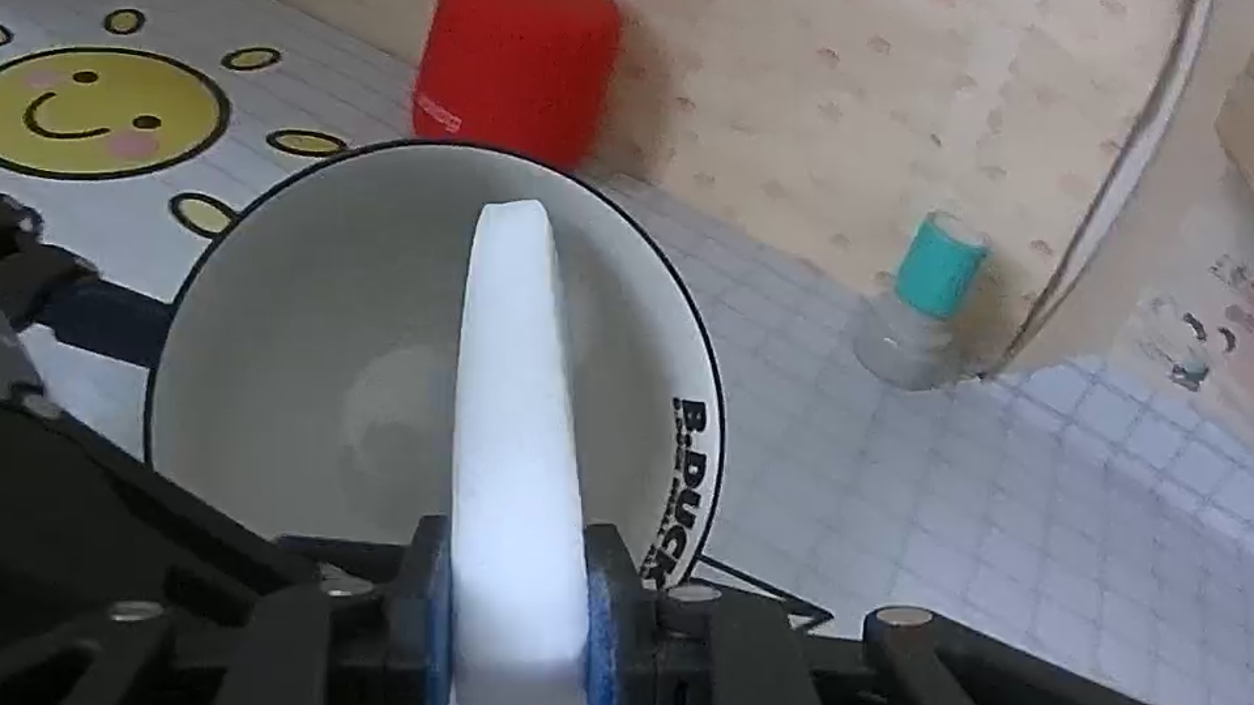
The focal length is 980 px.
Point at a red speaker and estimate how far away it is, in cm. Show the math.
Position in the image: (520, 47)
Edge pixels: (428, 37), (608, 82)
Apparent size = sqrt((608 - 428)^2 + (82 - 37)^2) = 186 px
Real size ≈ 7.8 cm
Distance from the camera = focal length * real size / apparent size = 980 * 7.8 / 186 = 41.1 cm
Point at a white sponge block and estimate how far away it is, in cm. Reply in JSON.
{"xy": [520, 584], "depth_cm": 11.0}
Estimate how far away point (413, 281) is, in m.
0.218
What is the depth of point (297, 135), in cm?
41.2
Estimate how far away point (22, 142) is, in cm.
35.8
